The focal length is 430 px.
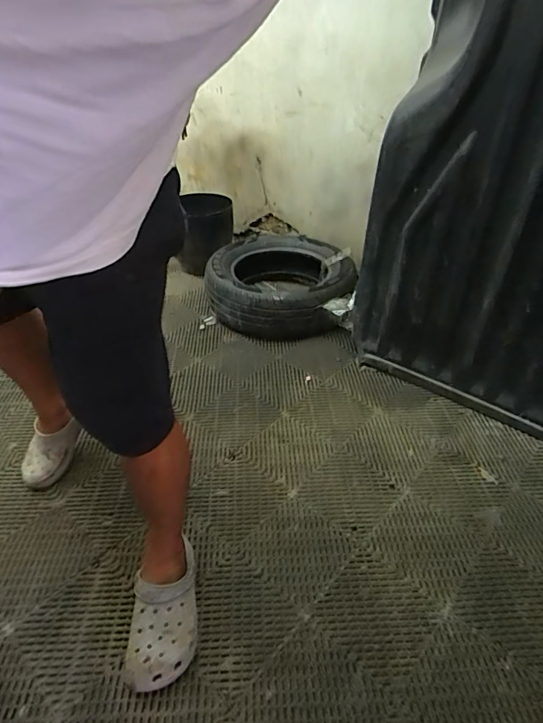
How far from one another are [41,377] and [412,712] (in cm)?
95.1

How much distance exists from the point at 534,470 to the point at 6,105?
4.272 feet

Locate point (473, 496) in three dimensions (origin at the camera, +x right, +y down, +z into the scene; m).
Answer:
(0.495, 0.332, 1.066)

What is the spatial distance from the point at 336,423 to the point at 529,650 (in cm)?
64.2

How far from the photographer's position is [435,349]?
4.250 feet

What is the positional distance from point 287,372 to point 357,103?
0.98 meters

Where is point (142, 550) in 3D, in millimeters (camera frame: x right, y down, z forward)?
(-286, 418, 959)

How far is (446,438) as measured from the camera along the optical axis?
1.21m

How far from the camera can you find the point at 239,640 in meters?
0.81

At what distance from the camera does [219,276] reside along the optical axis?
158.7 cm

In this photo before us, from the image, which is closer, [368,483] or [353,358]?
[368,483]

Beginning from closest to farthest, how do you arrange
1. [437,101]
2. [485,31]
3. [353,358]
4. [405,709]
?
1. [405,709]
2. [485,31]
3. [437,101]
4. [353,358]

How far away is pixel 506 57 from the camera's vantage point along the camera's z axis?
2.960 feet

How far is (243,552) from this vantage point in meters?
0.95

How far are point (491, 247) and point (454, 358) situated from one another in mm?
343

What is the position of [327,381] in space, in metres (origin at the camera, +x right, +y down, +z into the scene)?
(0.177, 0.066, 1.387)

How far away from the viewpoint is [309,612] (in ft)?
2.80

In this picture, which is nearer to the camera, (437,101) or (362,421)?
(437,101)

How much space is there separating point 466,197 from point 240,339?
85.8cm

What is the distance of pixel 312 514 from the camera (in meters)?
1.03

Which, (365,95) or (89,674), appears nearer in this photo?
(89,674)

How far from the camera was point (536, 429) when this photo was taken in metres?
1.19

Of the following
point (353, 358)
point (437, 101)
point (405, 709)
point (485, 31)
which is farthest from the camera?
point (353, 358)
